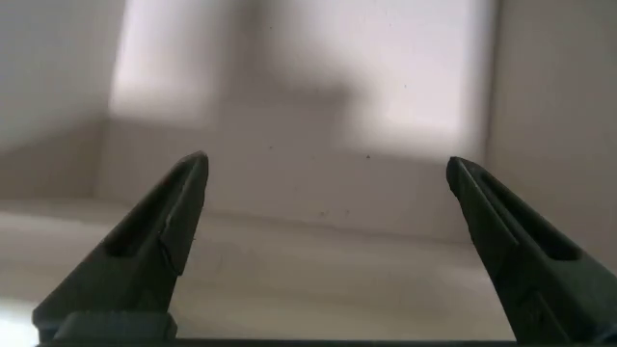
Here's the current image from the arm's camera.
Along the camera's viewing axis, the side wall at (553, 96) is 20 centimetres out.
The straight-line distance between the spot at pixel (270, 42) and the side wall at (553, 96) is 21 centimetres.
Along the camera's viewing axis, the spot at pixel (17, 19) is 17 centimetres out.
